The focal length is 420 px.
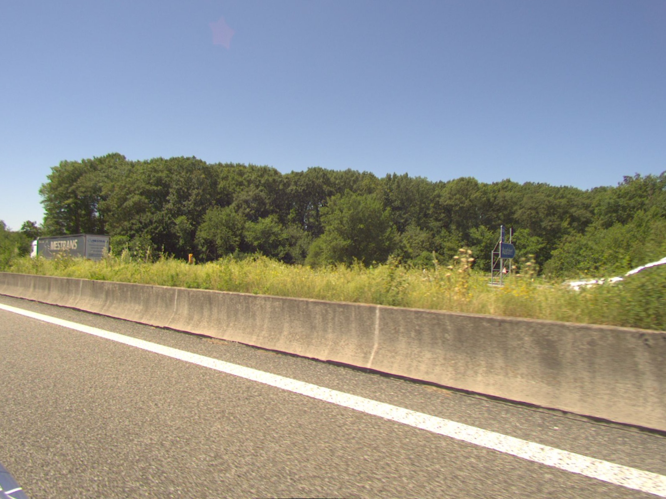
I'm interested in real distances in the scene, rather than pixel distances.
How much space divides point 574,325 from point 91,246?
45.3 meters

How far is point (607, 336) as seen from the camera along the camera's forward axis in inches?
150

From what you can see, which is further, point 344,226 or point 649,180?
point 649,180

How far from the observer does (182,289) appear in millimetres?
7739

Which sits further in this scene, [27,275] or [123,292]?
[27,275]

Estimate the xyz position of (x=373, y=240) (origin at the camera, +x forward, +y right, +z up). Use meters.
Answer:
(52.97, 5.09, 1.15)

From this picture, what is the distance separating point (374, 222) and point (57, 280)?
4188 cm

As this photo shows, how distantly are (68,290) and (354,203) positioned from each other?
4049cm

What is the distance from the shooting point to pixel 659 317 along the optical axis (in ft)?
12.4

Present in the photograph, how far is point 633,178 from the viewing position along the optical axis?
75225 mm

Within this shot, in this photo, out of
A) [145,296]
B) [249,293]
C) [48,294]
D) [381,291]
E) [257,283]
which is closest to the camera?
[381,291]

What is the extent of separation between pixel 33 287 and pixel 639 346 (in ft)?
49.3

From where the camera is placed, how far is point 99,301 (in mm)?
9711

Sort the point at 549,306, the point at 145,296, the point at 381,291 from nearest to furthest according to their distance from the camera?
the point at 549,306, the point at 381,291, the point at 145,296

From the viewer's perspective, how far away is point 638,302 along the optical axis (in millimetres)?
4086

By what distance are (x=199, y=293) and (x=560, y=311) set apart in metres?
5.58

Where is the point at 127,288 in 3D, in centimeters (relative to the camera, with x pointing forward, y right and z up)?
(891, -454, -83)

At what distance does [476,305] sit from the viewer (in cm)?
508

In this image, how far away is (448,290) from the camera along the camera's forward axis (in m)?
5.61

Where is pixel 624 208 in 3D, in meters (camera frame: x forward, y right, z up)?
(63.32, 42.48, 5.85)

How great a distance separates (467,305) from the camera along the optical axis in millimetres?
5087

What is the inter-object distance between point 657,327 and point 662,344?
0.83 feet

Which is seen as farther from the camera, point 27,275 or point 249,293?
point 27,275
